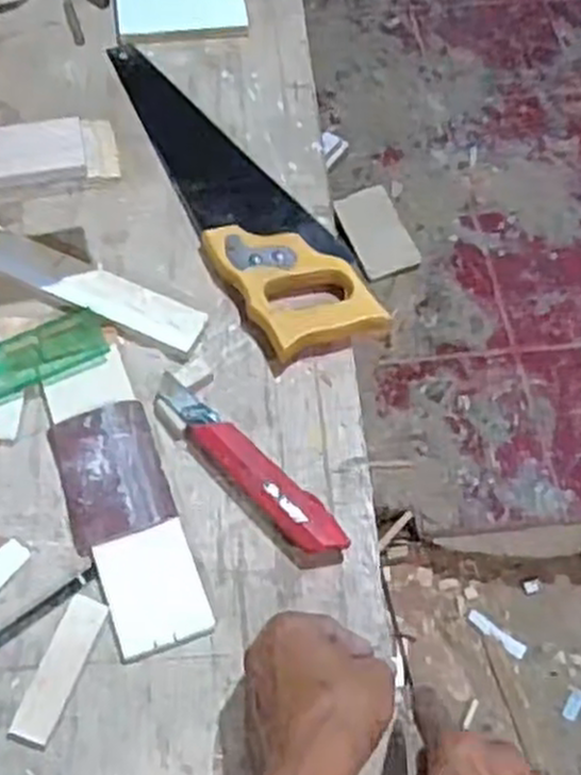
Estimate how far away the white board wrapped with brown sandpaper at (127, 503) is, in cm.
57.4
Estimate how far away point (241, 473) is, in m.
0.574
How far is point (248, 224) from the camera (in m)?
0.711
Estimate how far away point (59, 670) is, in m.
0.516
